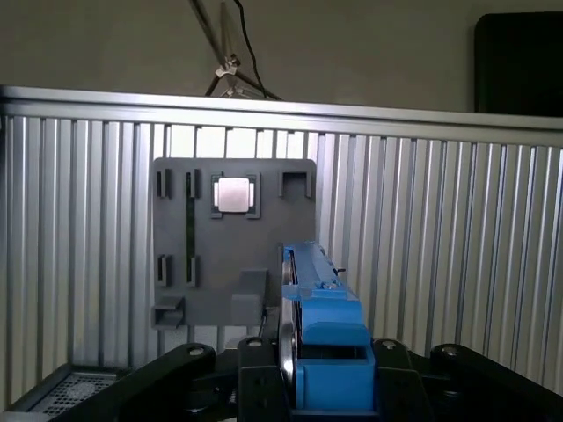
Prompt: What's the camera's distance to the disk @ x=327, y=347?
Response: 11.3 centimetres

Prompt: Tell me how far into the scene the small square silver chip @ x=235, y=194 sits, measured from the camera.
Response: 42.7 centimetres

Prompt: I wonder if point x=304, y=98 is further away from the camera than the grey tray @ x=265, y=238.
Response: yep

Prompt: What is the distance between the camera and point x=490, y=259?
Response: 45.9 centimetres

